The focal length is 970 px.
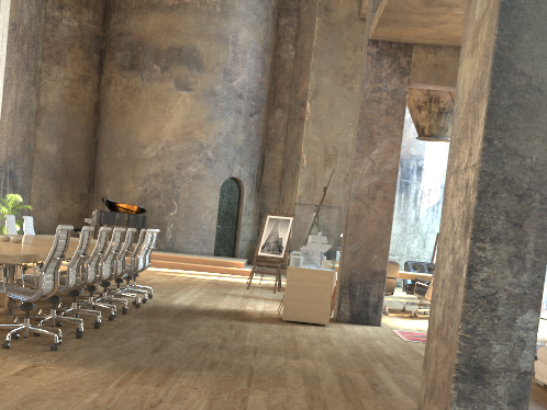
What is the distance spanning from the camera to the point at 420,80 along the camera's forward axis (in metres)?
13.4

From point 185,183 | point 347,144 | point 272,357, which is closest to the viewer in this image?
point 272,357

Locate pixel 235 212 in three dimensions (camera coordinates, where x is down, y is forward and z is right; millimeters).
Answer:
(218, 27837, -1098)

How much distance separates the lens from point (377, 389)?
7442mm

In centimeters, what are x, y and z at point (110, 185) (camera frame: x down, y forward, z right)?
(-55, 2749, -466)

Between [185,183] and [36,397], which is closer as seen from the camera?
[36,397]

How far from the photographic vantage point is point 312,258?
81.5ft

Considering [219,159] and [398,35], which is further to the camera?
[219,159]

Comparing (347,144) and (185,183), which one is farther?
(185,183)

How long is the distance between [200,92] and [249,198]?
339 cm

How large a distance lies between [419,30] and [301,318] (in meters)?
3.92

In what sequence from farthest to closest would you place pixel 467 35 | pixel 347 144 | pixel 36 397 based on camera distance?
pixel 347 144, pixel 467 35, pixel 36 397

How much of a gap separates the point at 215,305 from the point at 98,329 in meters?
4.68

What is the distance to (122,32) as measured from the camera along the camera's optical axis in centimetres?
2769

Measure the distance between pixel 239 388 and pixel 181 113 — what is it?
20588 mm

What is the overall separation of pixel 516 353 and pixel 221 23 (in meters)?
22.5

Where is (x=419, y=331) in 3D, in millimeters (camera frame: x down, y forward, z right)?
(1730, 13186, 1972)

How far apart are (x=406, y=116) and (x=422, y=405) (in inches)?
821

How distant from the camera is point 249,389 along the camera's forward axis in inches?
267

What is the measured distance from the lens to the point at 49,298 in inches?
340

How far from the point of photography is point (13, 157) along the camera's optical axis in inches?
987

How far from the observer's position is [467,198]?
5.90 metres

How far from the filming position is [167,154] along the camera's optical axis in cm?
2685
